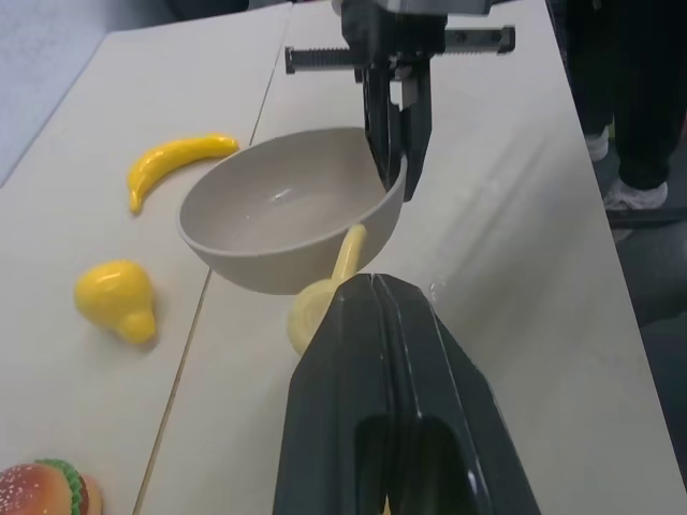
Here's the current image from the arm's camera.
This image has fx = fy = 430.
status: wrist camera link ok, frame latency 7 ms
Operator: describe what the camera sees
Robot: A robot gripper holds the rim of a light grey bowl over a pale table scattered with toy food, while dark gripper fingers reach in from the bottom edge and someone's legs show at the right.
Operator: Is the point at x=105, y=320 or the yellow toy banana at x=175, y=160 the nearer one?
Robot: the point at x=105, y=320
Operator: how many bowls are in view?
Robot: One bowl
Operator: What's the range from the camera to the spot at x=114, y=299? Answer in cm.
Robot: 34.2 cm
Operator: What's farther from the viewpoint: the point at x=547, y=103 or the point at x=12, y=157?
Robot: the point at x=12, y=157
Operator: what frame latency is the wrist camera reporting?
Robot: The wrist camera is reporting a frame latency of 7 ms.
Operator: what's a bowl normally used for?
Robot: Holding or serving food
